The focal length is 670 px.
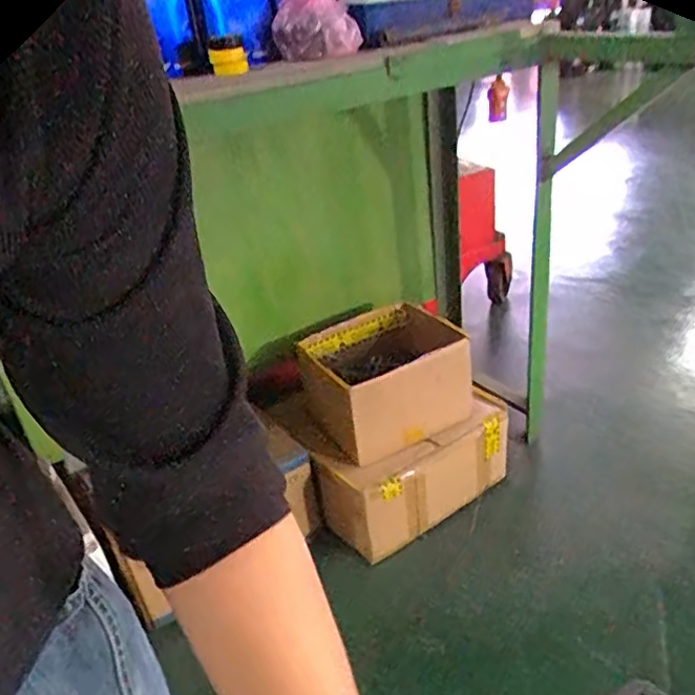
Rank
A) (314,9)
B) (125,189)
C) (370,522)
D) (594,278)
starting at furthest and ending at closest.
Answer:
(594,278) > (370,522) > (314,9) > (125,189)

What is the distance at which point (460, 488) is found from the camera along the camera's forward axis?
1495 millimetres

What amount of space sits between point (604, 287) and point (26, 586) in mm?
2463

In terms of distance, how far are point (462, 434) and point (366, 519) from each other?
29.7 centimetres

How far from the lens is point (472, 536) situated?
1433 mm

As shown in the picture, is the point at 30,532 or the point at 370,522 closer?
the point at 30,532

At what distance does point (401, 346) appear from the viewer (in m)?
1.560

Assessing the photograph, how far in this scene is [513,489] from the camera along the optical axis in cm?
150.7

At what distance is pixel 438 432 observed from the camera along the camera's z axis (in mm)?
1515

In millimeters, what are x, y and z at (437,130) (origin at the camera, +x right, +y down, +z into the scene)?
(191, -461, 1433)

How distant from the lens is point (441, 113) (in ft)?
4.621

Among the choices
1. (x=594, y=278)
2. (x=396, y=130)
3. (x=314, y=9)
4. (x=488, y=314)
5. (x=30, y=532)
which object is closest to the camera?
(x=30, y=532)

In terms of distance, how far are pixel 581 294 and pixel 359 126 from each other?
146.3 cm

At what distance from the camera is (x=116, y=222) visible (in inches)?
10.76

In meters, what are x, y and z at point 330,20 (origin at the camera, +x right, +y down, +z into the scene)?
(-0.026, -0.496, 1.028)

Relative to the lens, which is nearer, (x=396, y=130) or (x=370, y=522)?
(x=370, y=522)

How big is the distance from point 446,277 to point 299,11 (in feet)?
2.545

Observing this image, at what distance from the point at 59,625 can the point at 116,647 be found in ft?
0.153

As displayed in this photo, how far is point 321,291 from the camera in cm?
173.3

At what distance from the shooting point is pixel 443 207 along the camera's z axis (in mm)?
1535

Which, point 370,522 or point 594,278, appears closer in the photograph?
point 370,522

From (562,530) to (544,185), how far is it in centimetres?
72.1

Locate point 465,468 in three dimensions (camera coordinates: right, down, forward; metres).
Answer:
(0.265, 0.272, 1.490)
